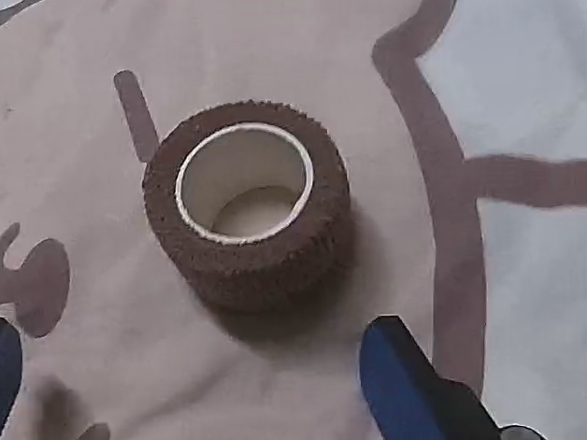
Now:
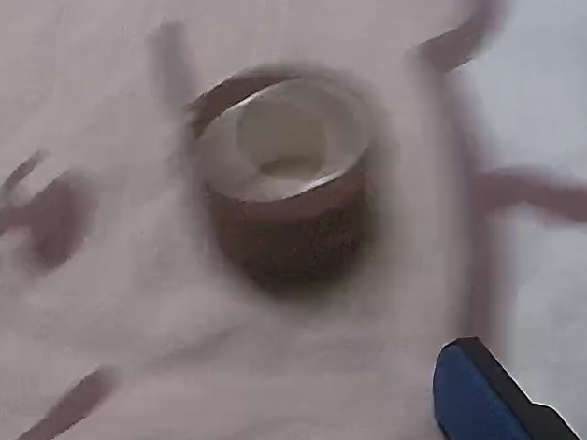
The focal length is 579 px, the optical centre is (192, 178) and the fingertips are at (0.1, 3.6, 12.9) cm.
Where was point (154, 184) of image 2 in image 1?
[124, 242]
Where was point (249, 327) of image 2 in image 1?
[233, 369]
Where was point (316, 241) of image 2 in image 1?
[289, 275]
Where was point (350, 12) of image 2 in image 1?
[305, 20]
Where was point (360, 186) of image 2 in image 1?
[325, 211]
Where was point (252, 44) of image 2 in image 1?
[214, 72]
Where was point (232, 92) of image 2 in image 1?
[194, 133]
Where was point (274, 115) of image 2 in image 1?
[230, 153]
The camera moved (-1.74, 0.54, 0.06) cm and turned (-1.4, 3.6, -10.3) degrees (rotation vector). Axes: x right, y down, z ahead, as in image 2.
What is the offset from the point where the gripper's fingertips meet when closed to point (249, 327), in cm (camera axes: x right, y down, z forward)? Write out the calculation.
In image 1: (233, 369)
Lens distortion: small
Without the rotation = (233, 369) rotated by (1.4, -3.6, 10.3) degrees = (163, 354)
Shift in x = 163 - 249 = -86 px
Pixels from centre = 163 - 192 = -29 px
Depth = (focal length * move right - pixels from centre * move ahead) / shift = (579 * (-1.74) - (-29) * 0.06) / (-86) = (-1007.46 - (-1.74)) / (-86) = -1005.72 / (-86) = 11.7 cm
Right of the camera = (x - centre x) * depth / focal length = (249 - 192) * 11.7 / 579 = 1.2 cm
Down from the camera = (y - centre y) * depth / focal length = (327 - 178) * 11.7 / 579 = 3.0 cm
Offset = (right, down, depth) - fingertips = (1.2, 3.0, 11.7) - (0.1, 3.6, 12.9) = (1.1, -0.6, -1.2) cm
Between the fingers? yes
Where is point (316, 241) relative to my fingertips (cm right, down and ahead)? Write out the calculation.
In image 1: (289, 275)
Lens distortion: small
Without the rotation = (289, 275) rotated by (1.4, -3.6, 10.3) degrees = (234, 272)
Shift in x = 234 - 316 = -82 px
Pixels from centre = 234 - 192 = 42 px
Depth = (focal length * move right - pixels from centre * move ahead) / shift = (579 * (-1.74) - 42 * 0.06) / (-82) = (-1007.46 - 2.52) / (-82) = -1009.98 / (-82) = 12.3 cm
Right of the camera = (x - centre x) * depth / focal length = (316 - 192) * 12.3 / 579 = 2.6 cm
Down from the camera = (y - centre y) * depth / focal length = (241 - 178) * 12.3 / 579 = 1.3 cm
Offset = (right, down, depth) - fingertips = (2.6, 1.3, 12.3) - (0.1, 3.6, 12.9) = (2.5, -2.3, -0.6) cm
Between the fingers? no
